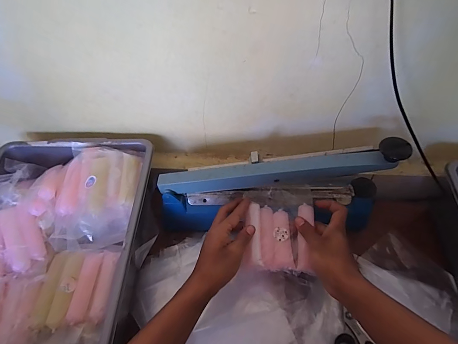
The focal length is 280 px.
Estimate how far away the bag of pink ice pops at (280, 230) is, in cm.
48.5
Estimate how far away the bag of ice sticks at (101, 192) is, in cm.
52.3
